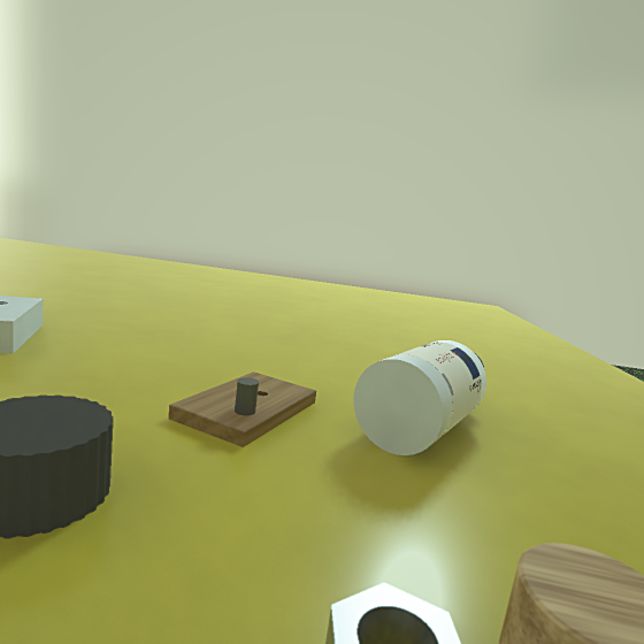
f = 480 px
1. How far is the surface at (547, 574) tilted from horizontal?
0 degrees.
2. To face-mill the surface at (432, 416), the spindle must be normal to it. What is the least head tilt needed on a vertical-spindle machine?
90 degrees.
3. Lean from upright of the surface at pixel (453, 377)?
41 degrees.
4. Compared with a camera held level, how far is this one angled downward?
12 degrees.
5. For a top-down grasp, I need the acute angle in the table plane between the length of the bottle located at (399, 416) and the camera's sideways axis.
55 degrees.
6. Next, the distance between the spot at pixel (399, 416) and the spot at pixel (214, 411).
9.9 centimeters.
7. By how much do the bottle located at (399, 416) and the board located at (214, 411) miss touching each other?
3.9 centimeters.
